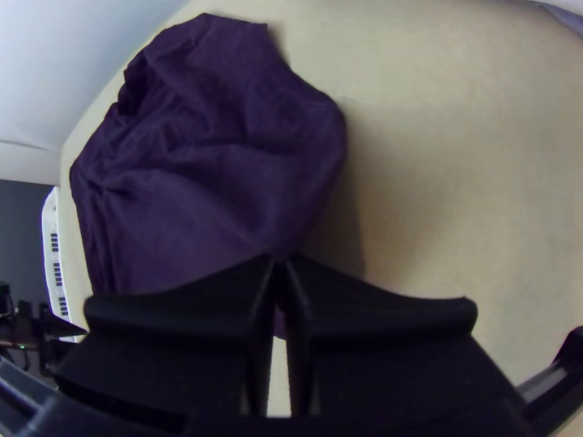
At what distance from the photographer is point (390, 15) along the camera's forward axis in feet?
0.613

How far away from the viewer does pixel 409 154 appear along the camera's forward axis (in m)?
0.191

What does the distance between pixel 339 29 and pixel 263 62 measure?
0.082m

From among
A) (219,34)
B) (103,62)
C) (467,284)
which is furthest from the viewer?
(103,62)

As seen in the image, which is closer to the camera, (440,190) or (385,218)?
(440,190)

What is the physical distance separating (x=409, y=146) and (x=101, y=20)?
0.663m

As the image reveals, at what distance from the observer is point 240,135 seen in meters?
0.248

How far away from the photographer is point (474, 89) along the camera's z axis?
160mm

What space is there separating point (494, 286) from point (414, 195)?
95 mm

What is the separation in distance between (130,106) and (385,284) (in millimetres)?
415

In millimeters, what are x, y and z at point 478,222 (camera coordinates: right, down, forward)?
(134, 7, 166)

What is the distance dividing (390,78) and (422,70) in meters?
0.028

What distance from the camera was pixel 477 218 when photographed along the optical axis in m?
0.167

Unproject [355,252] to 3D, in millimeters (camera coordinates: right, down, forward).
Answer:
(50, 27, 214)

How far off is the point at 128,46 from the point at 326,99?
607 millimetres

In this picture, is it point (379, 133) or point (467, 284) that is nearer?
point (467, 284)

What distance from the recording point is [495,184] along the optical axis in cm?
15.9

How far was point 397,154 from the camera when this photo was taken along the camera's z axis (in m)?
0.195

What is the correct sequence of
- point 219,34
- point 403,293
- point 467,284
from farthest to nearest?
1. point 219,34
2. point 403,293
3. point 467,284

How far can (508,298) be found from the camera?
15.3 centimetres

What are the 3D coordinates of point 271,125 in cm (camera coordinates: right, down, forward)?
(-1.7, -8.1, 23.3)

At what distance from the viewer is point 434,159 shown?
181mm

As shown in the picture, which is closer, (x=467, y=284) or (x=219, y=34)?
(x=467, y=284)
